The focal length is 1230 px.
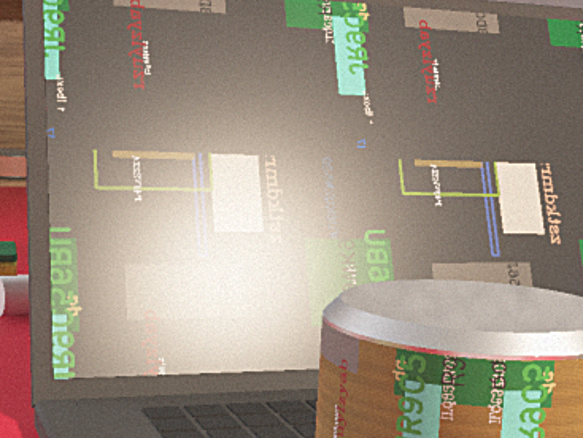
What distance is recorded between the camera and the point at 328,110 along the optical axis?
63.5 centimetres

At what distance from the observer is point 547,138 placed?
0.674 meters

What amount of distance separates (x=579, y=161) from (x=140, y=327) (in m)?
0.265

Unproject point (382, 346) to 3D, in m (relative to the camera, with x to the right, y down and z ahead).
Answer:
(0.020, 0.028, 0.265)

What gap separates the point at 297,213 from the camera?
614 millimetres

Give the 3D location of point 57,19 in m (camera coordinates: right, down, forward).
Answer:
(-0.113, -0.097, 0.601)

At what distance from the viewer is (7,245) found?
89.8cm

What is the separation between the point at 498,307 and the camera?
0.288 m

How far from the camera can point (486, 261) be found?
641 mm

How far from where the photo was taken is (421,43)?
0.664 meters

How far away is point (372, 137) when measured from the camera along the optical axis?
0.639 metres

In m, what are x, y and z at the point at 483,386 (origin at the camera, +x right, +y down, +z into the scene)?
(0.040, 0.035, 0.256)

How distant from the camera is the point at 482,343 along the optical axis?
0.844 ft
